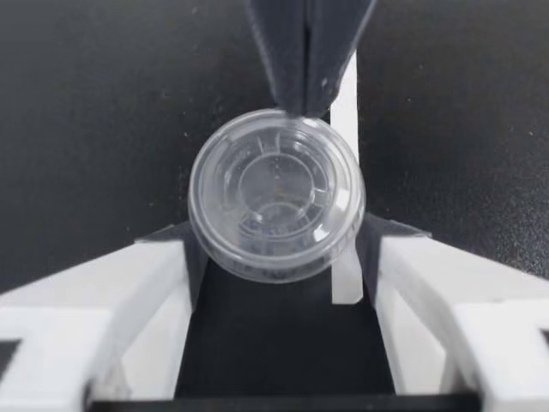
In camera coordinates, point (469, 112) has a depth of 7 inches.
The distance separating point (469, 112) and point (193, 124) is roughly 4 inches.
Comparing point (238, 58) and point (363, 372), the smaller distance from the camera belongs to point (363, 372).
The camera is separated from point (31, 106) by 7 inches.
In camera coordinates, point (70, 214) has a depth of 7 inches.
